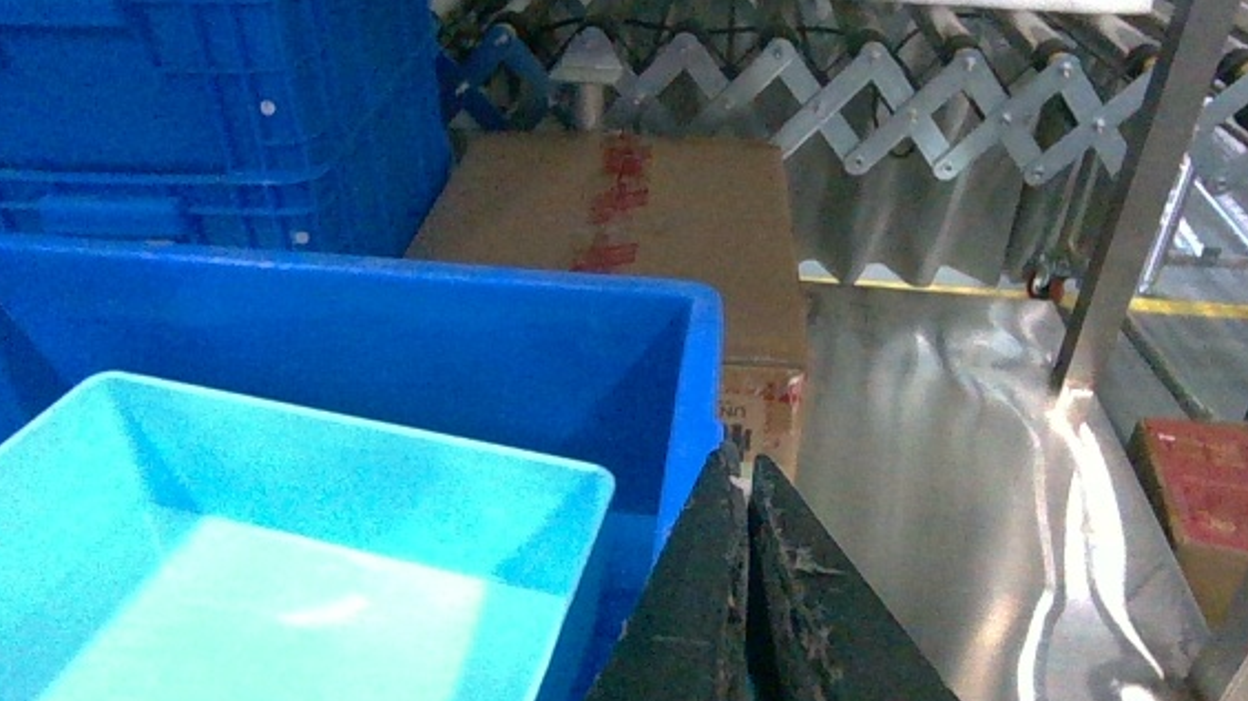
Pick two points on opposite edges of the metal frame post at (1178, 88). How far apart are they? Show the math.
Actual size ≈ 4.5 cm
Edges: (1152, 79), (1202, 97)
Size in the image = √((1202 − 1152)² + (97 − 79)²) = 53 px
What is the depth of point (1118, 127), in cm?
104.0
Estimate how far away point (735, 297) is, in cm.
80.0
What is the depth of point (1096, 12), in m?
1.12
